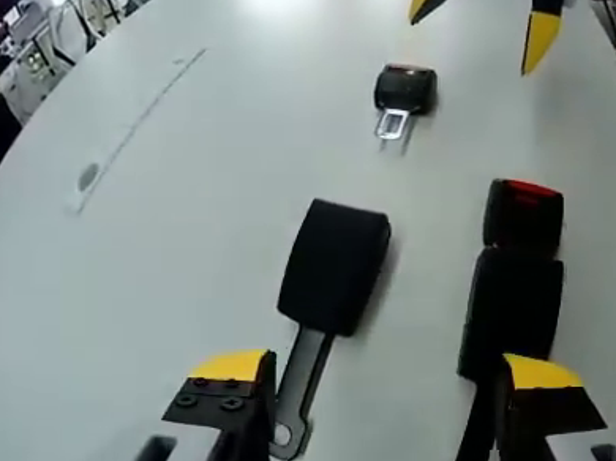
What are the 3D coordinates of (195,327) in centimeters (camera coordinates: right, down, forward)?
(-7.9, 6.6, 21.2)

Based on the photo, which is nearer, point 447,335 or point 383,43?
point 447,335

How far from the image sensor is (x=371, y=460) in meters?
0.15

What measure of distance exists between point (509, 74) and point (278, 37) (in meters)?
0.28

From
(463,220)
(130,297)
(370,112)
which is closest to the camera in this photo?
(463,220)

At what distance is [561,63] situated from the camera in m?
0.25

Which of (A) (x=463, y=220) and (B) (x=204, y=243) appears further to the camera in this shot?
(B) (x=204, y=243)

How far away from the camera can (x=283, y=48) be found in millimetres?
355

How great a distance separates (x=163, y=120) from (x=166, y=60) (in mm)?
165

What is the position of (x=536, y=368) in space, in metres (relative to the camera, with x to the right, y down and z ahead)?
(0.067, 0.046, 0.080)

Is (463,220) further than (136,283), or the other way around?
(136,283)

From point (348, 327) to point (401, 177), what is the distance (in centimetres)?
11.4

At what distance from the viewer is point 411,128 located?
24.8 centimetres

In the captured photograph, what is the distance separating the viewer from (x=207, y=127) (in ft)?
1.02

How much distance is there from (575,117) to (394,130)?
17.1 cm

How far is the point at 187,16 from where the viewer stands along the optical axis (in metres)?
0.53

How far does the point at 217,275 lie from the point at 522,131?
0.26 meters

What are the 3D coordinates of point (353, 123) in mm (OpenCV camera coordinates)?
(36, -88, 264)

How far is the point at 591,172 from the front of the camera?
0.19 meters

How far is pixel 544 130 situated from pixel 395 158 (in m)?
0.13

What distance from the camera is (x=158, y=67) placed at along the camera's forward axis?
426 mm

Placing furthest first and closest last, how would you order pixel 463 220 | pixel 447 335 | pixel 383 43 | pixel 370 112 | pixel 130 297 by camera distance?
1. pixel 383 43
2. pixel 370 112
3. pixel 130 297
4. pixel 463 220
5. pixel 447 335

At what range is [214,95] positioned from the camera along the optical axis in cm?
33.8
